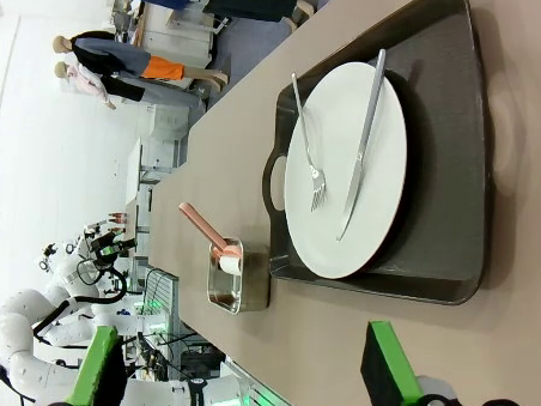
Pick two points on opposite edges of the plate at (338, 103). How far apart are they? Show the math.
Physical size ~ 25.7 cm
Edges: (324, 277), (366, 63)
Size in pixels = sqrt((366 - 324)**2 + (277 - 63)**2) = 218 px
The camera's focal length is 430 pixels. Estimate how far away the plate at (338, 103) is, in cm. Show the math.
Depth = focal length * physical size / size in pixels = 430 * 25.7 / 218 = 50.7 cm
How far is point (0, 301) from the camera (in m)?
4.752
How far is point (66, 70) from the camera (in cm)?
399.1
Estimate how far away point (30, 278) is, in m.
4.975
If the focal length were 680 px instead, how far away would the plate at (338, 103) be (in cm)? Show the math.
Depth = focal length * physical size / size in pixels = 680 * 25.7 / 218 = 80.2 cm
